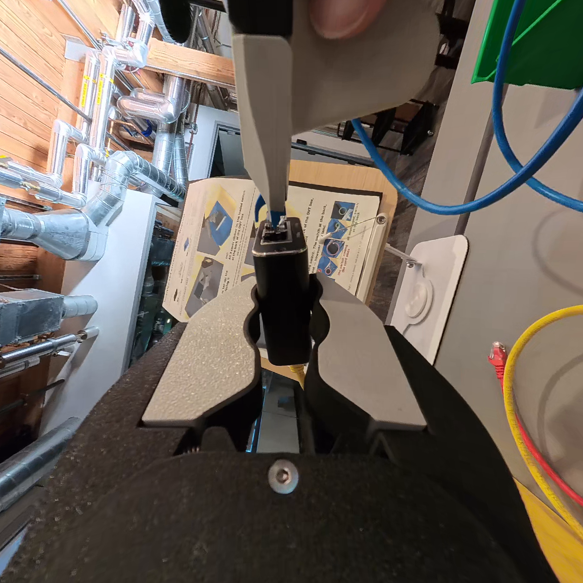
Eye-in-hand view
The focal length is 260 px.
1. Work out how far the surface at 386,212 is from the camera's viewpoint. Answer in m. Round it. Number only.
0.38
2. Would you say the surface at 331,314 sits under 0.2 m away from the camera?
yes
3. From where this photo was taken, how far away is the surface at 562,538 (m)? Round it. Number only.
0.18
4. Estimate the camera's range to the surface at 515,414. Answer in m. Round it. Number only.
0.26
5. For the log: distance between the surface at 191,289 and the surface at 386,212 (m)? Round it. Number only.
0.37
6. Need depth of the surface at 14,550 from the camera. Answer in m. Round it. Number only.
2.18
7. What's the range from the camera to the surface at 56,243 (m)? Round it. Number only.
2.13
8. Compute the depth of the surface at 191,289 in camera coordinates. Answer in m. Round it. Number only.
0.50
